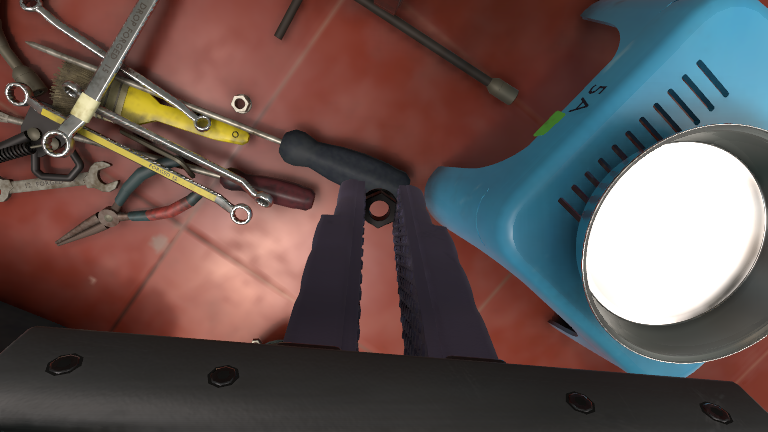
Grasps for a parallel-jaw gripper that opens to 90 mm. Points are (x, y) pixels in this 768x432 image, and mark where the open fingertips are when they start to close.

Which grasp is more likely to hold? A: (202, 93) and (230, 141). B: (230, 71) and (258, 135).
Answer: B

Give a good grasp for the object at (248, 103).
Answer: [[242, 123], [243, 82]]

